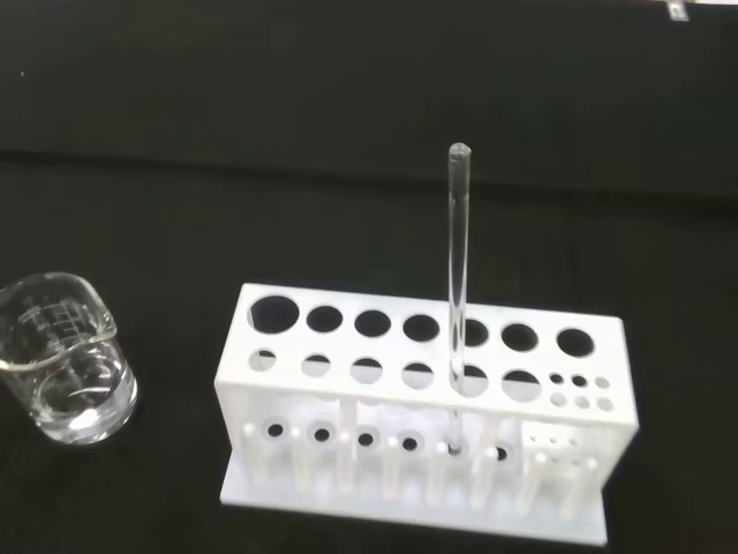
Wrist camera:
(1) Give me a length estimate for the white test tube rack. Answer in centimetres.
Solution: Probably 22.7 cm.
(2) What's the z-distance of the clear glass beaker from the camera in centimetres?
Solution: Approximately 39.1 cm.
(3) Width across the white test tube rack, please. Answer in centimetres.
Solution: roughly 13.2 cm
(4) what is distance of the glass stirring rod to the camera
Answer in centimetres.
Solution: Close to 26.6 cm.
